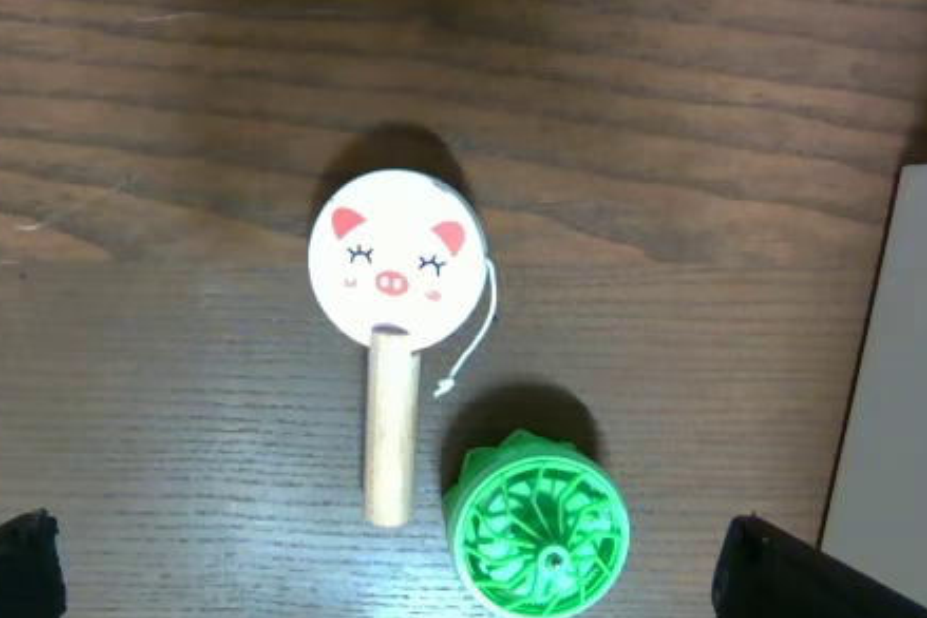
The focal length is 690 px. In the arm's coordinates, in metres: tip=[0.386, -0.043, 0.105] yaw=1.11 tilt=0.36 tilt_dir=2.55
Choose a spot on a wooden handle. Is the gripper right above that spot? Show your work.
Wooden handle: pixel (395, 361)
Spot straight below the gripper: (357, 383)
Offset right in the image: about 0.011 m
Offset up in the image: about 0.010 m
Image right, in the arm's axes = (cos(yaw), sin(yaw)) = (cos(1.11), sin(1.11)) = (0.445, 0.896)
Image up, in the arm's axes = (-sin(yaw), cos(yaw)) = (-0.896, 0.445)
Move = offset right * image right + offset up * image up = 0.011 * (0.445, 0.896) + 0.010 * (-0.896, 0.445) = (-0.004, 0.014) m
Goal = tip + move = (0.386, -0.043) + (-0.004, 0.014) = (0.382, -0.029) m
Length of the move = sqrt((-0.004)^2 + 0.014^2) = 0.015 m
Lined up (within 0.02 m)? 0.015 < 0.02, so yes
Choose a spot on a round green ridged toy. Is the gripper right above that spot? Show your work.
Round green ridged toy: pixel (535, 511)
Spot straight below the gripper: (357, 383)
Offset right in the image: about 0.049 m
Offset up in the image: about -0.031 m
Image right, in the arm's axes = (cos(yaw), sin(yaw)) = (cos(1.11), sin(1.11)) = (0.445, 0.896)
Image up, in the arm's axes = (-sin(yaw), cos(yaw)) = (-0.896, 0.445)
Move = offset right * image right + offset up * image up = 0.049 * (0.445, 0.896) + (-0.031) * (-0.896, 0.445) = (0.050, 0.030) m
Goal = tip + move = (0.386, -0.043) + (0.050, 0.030) = (0.436, -0.013) m
Length of the move = sqrt(0.050^2 + 0.030^2) = 0.058 m
Lined up (within 0.02 m)? 0.058 >= 0.02, so no
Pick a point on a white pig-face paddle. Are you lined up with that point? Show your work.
White pig-face paddle: pixel (400, 266)
Spot straight below the gripper: (357, 383)
Offset right in the image: about 0.011 m
Offset up in the image: about 0.037 m
Image right, in the arm's axes = (cos(yaw), sin(yaw)) = (cos(1.11), sin(1.11)) = (0.445, 0.896)
Image up, in the arm's axes = (-sin(yaw), cos(yaw)) = (-0.896, 0.445)
Move = offset right * image right + offset up * image up = 0.011 * (0.445, 0.896) + 0.037 * (-0.896, 0.445) = (-0.028, 0.026) m
Goal = tip + move = (0.386, -0.043) + (-0.028, 0.026) = (0.358, -0.017) m
Length of the move = sqrt((-0.028)^2 + 0.026^2) = 0.038 m
Lined up (within 0.02 m)? 0.038 >= 0.02, so no
